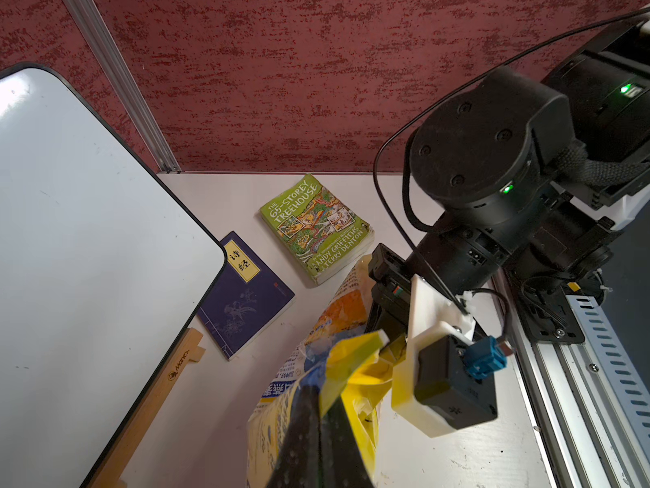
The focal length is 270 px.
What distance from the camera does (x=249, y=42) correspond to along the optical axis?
507 millimetres

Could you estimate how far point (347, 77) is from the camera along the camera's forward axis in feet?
1.767

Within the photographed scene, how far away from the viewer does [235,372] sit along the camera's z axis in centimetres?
38.5

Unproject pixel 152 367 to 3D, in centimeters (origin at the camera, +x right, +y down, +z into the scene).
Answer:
(-21.4, 14.3, 33.6)

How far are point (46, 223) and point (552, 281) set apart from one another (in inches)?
23.74

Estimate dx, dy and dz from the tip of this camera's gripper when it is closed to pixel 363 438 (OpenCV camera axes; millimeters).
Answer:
(16, 17, 5)

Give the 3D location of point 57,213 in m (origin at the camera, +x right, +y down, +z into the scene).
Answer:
(-0.272, -0.029, 0.272)

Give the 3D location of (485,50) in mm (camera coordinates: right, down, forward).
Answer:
(286, -323, 492)

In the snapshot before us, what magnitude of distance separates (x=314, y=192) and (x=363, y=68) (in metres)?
0.241

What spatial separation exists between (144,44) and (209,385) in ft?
1.949

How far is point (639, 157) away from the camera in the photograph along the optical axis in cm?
15.4

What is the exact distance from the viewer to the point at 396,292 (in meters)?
0.212

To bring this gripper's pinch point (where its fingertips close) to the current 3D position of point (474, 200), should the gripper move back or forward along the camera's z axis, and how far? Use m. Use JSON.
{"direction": "forward", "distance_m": 0.047}

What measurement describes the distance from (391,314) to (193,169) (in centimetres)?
70.8

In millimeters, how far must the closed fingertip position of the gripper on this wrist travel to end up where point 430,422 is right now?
90

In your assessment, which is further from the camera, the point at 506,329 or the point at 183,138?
the point at 183,138

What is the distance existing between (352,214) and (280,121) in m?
0.285

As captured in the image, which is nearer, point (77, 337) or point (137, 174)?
point (77, 337)

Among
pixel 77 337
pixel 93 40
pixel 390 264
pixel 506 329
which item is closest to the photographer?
pixel 390 264

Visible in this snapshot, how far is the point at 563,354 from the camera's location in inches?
15.10

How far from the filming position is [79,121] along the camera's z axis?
0.956 feet

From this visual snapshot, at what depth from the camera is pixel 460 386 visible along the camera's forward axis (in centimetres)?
13.3

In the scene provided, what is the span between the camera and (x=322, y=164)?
2.279ft

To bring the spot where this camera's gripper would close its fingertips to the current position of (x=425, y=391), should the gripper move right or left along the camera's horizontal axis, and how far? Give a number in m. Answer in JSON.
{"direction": "right", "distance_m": 0.053}

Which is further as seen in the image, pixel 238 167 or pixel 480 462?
pixel 238 167

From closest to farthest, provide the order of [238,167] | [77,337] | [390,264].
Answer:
[390,264], [77,337], [238,167]

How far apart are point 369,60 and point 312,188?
0.812ft
